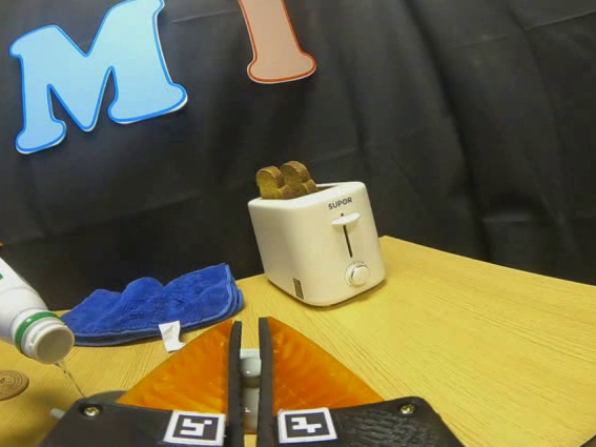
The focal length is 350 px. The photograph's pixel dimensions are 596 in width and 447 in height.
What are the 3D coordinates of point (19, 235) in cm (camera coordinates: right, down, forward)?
(-55.9, 5.1, 52.0)

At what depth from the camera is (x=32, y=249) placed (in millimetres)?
532

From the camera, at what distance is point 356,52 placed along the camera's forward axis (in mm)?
729

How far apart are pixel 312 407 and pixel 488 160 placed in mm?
658

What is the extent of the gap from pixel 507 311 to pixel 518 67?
49.3 cm

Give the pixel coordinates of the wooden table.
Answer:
[512, 358]

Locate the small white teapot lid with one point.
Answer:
(249, 367)

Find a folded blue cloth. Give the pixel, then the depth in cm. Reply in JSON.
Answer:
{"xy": [152, 303], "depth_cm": 43.0}

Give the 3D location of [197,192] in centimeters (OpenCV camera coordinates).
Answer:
(-19.5, -6.5, 63.2)

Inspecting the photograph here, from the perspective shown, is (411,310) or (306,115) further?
(306,115)

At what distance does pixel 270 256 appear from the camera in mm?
540

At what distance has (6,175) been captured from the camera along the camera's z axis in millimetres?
500

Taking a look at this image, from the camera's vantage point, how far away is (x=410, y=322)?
0.335 meters

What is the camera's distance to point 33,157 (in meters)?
0.517

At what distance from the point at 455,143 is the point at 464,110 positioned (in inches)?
3.19

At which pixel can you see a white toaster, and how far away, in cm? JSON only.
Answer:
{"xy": [315, 243], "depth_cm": 41.1}

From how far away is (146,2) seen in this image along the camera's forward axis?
572 millimetres

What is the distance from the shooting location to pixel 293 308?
455mm

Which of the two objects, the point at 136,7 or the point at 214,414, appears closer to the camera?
the point at 214,414

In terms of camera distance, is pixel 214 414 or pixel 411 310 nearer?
pixel 214 414

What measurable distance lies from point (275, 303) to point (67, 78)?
25.66 inches
